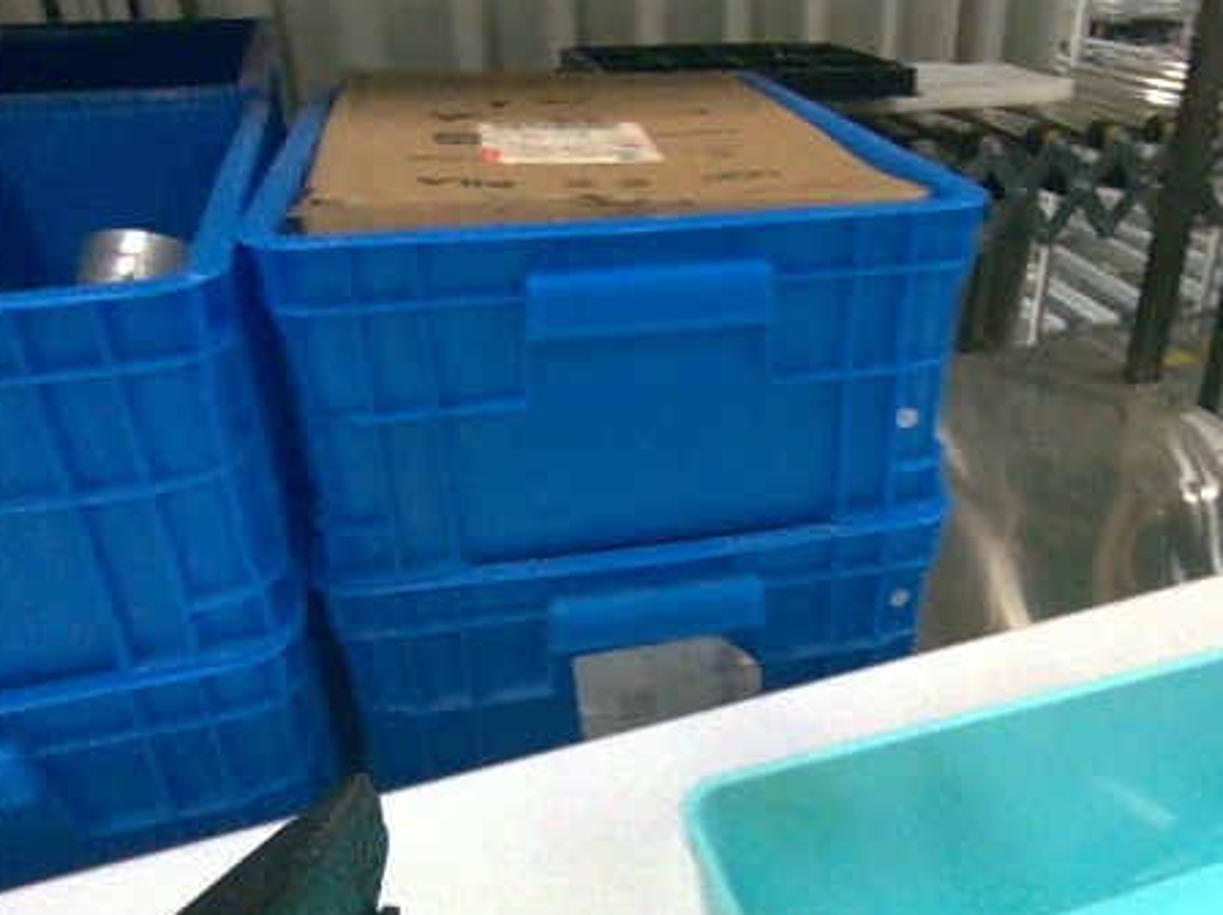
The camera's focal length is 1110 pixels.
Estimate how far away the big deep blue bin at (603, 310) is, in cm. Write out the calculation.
Real size: about 29.6 cm
Opposite edges: (288, 346), (965, 271)
Size in pixels = sqrt((965 - 288)^2 + (346 - 271)^2) = 681 px
Depth = focal length * real size / size in pixels = 1110 * 29.6 / 681 = 48.2 cm
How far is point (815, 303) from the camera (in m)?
0.491
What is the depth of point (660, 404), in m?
0.497
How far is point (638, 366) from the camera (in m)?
0.483
